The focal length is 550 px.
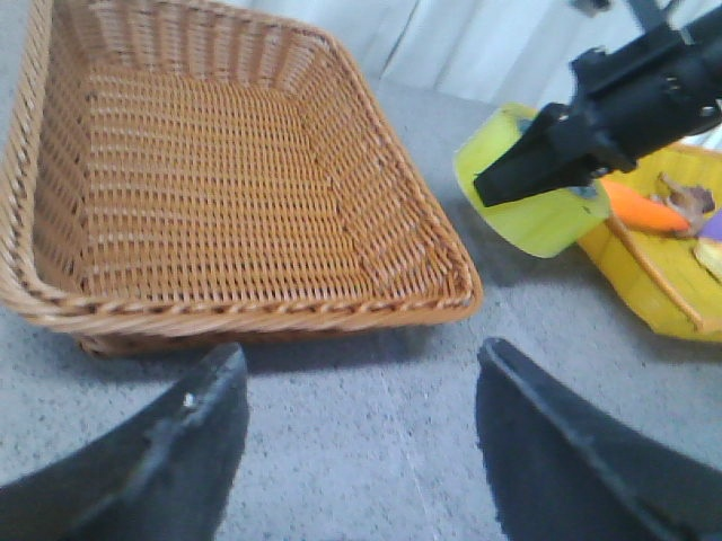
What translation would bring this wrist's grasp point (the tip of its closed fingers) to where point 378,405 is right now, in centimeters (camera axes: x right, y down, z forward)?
(1.0, 5.6, 20.0)

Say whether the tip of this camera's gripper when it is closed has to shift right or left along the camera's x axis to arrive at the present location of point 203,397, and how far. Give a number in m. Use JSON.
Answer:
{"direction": "left", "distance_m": 0.024}

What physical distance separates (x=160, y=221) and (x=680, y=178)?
0.601m

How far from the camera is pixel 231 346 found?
0.108 metres

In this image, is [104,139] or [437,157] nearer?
[104,139]

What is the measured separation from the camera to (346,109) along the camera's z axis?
454 millimetres

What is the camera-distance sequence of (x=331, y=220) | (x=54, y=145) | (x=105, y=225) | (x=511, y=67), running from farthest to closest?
(x=511, y=67), (x=331, y=220), (x=105, y=225), (x=54, y=145)

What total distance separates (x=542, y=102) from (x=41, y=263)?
0.684 meters

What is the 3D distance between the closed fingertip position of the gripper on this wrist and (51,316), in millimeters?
149

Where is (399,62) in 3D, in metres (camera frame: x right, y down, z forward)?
(0.045, -0.218, 0.654)

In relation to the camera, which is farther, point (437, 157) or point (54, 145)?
point (437, 157)

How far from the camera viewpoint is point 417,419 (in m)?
0.320

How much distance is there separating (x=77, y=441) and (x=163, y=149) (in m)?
0.210

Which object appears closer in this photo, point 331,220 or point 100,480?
point 100,480

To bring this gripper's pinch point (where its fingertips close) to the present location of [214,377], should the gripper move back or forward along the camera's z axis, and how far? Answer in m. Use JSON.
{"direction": "back", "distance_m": 0.023}

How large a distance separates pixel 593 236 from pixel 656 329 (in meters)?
0.089

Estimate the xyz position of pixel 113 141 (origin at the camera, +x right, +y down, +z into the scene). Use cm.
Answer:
(-16.5, -7.1, 37.1)

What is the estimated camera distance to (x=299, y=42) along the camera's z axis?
495 millimetres

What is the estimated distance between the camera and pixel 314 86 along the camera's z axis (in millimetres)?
496

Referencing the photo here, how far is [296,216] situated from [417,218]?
0.282 ft

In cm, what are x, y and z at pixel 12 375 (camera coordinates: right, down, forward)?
(-15.7, 5.8, 25.3)

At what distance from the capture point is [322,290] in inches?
13.72

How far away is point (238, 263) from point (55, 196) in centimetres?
10.3

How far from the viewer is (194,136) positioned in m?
0.411

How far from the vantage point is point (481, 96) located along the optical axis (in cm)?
73.0

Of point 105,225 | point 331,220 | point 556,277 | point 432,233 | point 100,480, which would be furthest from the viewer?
point 556,277

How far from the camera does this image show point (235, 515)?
0.810 feet
